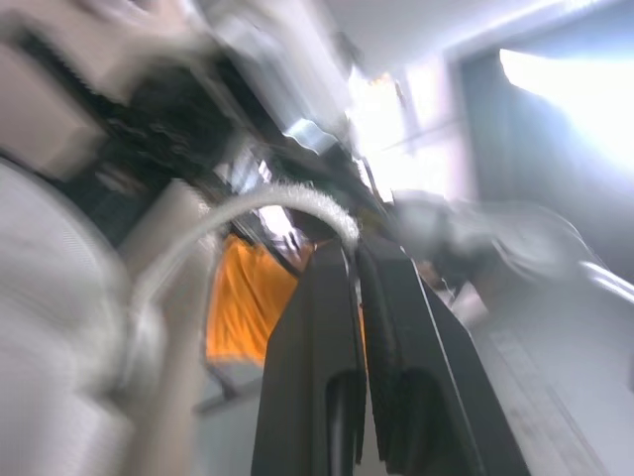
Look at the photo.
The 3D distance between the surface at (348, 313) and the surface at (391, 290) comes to 0.009 metres.
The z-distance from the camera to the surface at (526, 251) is 0.317 metres.
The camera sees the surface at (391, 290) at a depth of 0.069 metres.
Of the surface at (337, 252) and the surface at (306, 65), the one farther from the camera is the surface at (306, 65).
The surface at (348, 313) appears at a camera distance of 0.066 metres.
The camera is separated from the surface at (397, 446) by 0.063 metres.
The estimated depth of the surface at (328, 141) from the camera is 0.128 metres.
